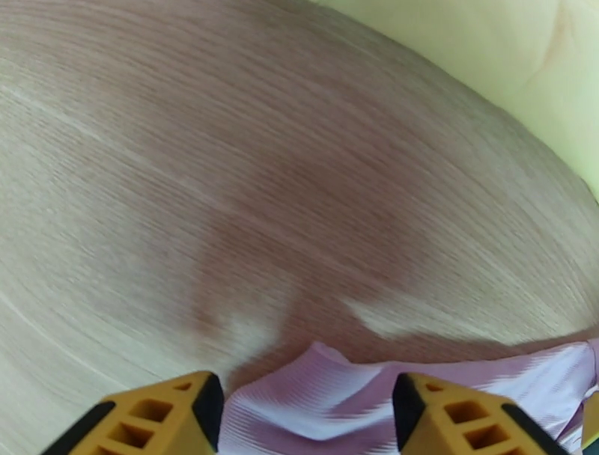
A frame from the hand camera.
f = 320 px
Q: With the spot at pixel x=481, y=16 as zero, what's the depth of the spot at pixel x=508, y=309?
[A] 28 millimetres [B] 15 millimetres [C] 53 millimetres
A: [C]
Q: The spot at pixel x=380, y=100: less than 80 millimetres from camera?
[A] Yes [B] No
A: [B]
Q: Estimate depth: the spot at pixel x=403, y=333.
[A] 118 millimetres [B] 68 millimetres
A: [A]
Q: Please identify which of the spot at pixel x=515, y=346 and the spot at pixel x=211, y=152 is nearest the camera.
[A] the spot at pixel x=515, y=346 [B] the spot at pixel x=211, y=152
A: [B]
